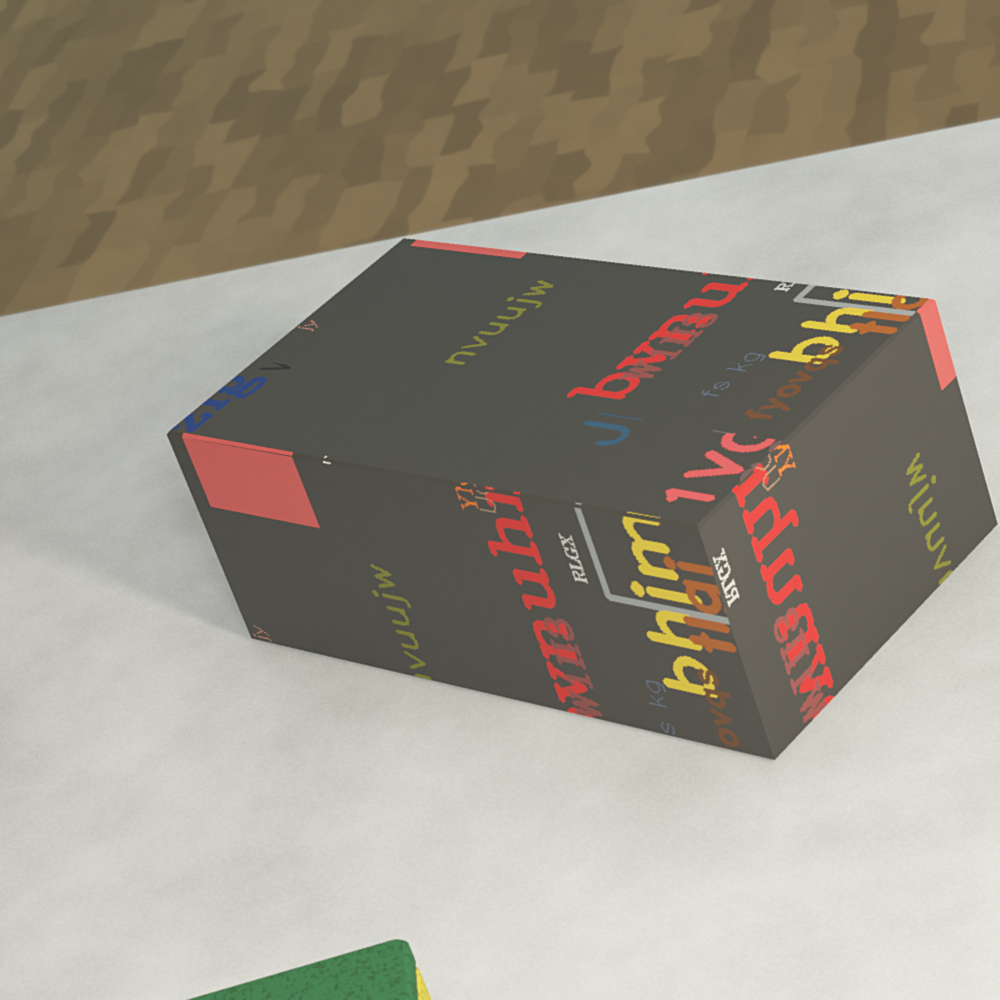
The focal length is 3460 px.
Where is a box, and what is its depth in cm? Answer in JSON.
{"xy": [594, 485], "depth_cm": 75.9}
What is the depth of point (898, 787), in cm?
74.2
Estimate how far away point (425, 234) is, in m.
1.044
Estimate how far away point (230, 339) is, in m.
1.025
